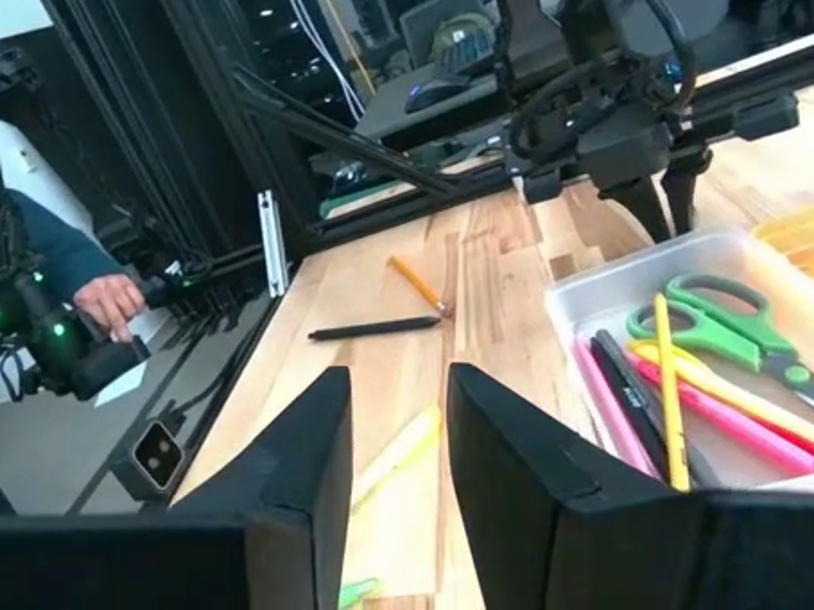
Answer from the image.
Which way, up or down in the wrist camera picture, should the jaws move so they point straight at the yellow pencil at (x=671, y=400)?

down

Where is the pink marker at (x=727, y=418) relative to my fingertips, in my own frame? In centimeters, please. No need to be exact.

18 centimeters to the right, then 11 centimeters down, then 15 centimeters forward

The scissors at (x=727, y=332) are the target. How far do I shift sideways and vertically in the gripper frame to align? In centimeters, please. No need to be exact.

21 centimeters to the right, then 9 centimeters down

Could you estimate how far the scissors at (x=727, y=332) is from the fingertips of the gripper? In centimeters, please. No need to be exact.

31 centimeters

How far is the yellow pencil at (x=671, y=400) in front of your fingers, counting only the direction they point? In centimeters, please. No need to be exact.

17 centimeters

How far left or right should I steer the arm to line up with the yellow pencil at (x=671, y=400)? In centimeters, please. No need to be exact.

16 centimeters to the right

